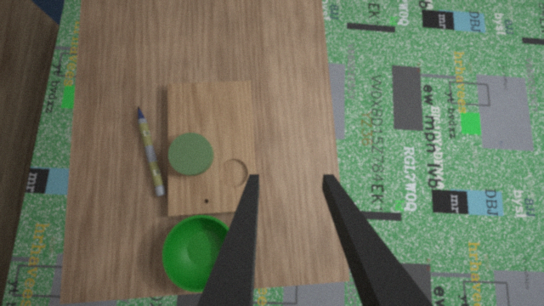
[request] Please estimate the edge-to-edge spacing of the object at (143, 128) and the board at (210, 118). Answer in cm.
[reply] 0.6 cm
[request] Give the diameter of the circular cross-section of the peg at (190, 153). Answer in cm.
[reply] 5.0 cm
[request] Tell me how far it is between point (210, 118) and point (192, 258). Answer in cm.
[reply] 17.0 cm
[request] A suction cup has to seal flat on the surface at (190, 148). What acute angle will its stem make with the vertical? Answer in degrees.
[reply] 0°
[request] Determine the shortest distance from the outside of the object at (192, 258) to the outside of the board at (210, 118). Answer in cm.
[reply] 0.5 cm
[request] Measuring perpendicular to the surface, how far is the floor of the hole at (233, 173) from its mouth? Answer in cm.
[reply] 0.5 cm
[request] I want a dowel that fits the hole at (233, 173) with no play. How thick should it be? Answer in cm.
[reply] 3.5 cm
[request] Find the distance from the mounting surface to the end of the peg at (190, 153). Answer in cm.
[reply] 1.6 cm
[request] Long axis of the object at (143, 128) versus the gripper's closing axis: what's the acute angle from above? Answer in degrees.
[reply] 72°
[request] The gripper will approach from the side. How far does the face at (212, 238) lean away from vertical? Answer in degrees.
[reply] 89°
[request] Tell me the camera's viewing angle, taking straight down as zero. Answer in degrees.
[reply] 10°
